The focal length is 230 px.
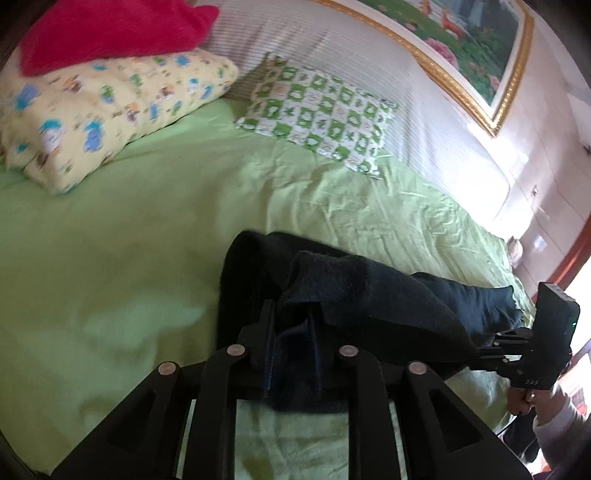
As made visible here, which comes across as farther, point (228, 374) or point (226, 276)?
point (226, 276)

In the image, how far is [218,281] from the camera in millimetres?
173

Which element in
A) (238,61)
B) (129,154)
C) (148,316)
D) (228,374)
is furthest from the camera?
(238,61)

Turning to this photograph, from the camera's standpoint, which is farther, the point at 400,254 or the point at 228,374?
the point at 400,254

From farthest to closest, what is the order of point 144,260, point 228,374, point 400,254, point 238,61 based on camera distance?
point 238,61
point 400,254
point 144,260
point 228,374

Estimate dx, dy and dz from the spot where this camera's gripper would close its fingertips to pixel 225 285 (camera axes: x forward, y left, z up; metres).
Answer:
(0.026, 0.045, 0.010)

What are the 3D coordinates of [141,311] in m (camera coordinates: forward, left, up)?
(0.128, 0.101, -0.042)

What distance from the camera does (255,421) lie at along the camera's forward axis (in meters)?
0.110

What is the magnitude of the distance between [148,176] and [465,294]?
47.5 cm

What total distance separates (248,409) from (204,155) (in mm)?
313

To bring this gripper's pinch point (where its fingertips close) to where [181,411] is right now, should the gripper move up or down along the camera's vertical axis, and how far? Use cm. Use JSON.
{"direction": "down", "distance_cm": 1.9}

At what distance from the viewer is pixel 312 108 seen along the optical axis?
1.401 feet

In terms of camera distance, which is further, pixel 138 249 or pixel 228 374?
pixel 138 249

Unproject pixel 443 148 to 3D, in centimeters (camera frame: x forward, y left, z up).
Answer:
(57.6, -50.6, 33.2)

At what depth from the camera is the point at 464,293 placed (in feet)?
0.922

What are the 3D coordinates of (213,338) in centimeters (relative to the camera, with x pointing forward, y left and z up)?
(14.0, 5.2, -6.0)

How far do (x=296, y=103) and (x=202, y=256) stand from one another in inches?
15.87

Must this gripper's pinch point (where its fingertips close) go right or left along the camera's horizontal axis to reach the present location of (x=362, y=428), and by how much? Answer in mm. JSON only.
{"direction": "right", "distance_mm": 19}

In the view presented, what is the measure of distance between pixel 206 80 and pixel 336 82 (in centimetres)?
29.6

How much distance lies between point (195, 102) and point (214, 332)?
0.424 m

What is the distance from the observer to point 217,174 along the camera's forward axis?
27.3 cm

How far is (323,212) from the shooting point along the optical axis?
31.4cm

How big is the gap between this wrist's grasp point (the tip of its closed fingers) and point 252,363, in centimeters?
6.0

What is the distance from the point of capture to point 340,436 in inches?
4.52

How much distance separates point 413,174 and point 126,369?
75.9cm

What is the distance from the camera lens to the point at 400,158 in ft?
1.958

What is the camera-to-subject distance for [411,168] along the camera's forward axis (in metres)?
0.611
